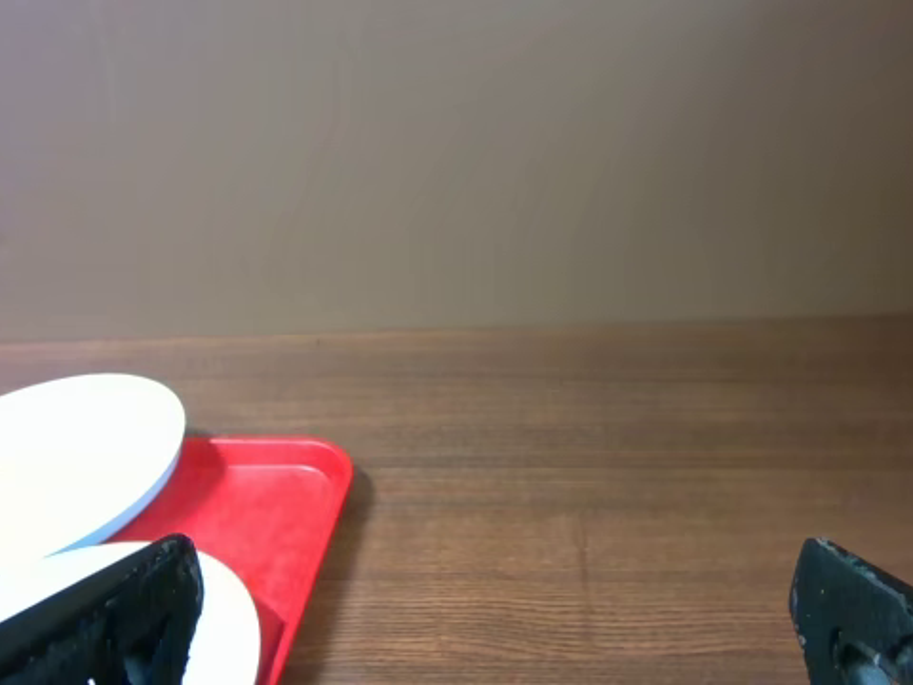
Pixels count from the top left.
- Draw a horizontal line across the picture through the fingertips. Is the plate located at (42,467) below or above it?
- Above
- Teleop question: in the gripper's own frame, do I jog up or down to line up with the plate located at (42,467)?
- Down
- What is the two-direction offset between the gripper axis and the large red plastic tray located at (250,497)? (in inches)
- Left by 6.3 inches, then down by 7.3 inches
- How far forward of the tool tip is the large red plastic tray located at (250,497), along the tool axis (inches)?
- 9.6 inches
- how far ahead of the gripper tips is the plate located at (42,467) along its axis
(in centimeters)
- 26.8 centimeters
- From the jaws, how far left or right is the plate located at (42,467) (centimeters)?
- Left by 31.0 centimeters
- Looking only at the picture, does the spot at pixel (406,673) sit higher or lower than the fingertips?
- Lower
